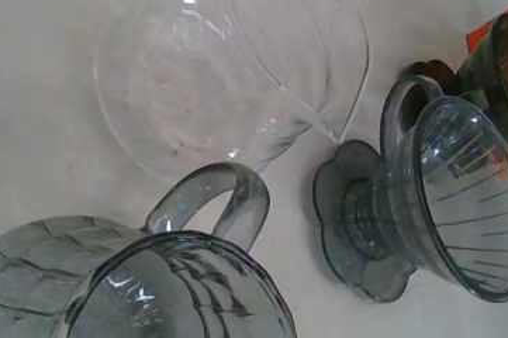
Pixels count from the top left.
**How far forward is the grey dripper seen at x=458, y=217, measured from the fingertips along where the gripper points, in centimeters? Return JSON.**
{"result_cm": 19.7}

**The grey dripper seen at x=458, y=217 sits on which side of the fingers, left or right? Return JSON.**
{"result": "right"}

